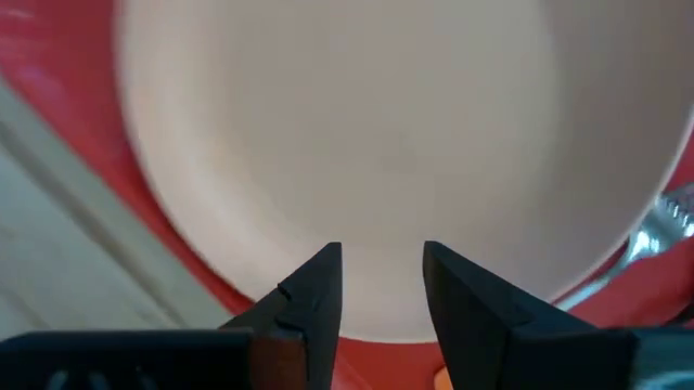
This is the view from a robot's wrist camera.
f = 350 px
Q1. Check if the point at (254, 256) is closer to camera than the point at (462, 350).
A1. No

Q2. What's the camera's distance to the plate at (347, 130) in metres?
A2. 0.19 m

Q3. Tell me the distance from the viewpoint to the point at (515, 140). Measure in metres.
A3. 0.18 m

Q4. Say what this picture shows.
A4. A close-up view from above of a pale, empty plate on a red surface, with a metal fork beside it and black gripper fingers in the foreground.

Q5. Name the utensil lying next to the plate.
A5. A silver fork.

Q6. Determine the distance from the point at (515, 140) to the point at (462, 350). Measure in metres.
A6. 0.14 m

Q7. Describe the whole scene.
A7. A large, pale round plate with nothing on it sits on a red surface, with a shiny fork on its right side. A light-coloured surface with a groove or seam is visible on the left. Two black gripper fingers reach in from the bottom, and a small bit of something orange shows near the bottom edge.

